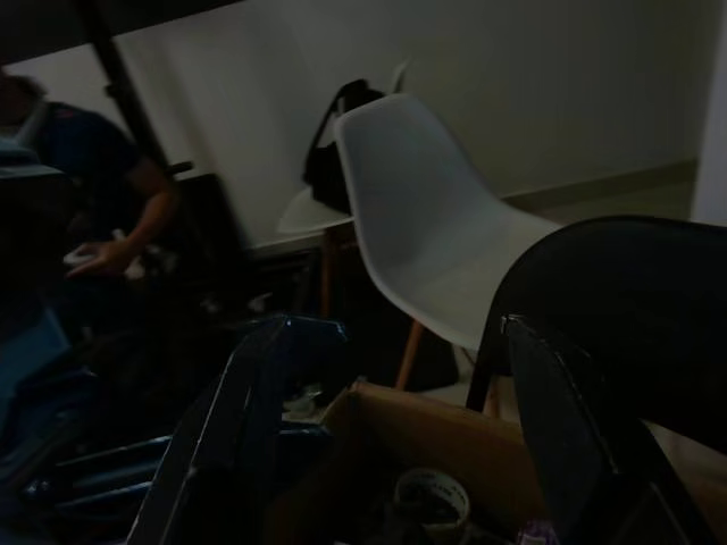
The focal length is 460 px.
Input: Does the camera see point 92,256 at a greater distance than point 600,279?
Output: yep
Input: how far behind point 569,427, depth-wise, is point 407,417?
Output: 0.361m
Input: Distance of point 407,417 relative to point 432,125?
Output: 0.705m
Input: What's the distance from my viewpoint to point 190,430?
Output: 0.072m
Input: Determine whether point 432,125 is positioned at a distance of less than 2m from the camera.
Output: yep
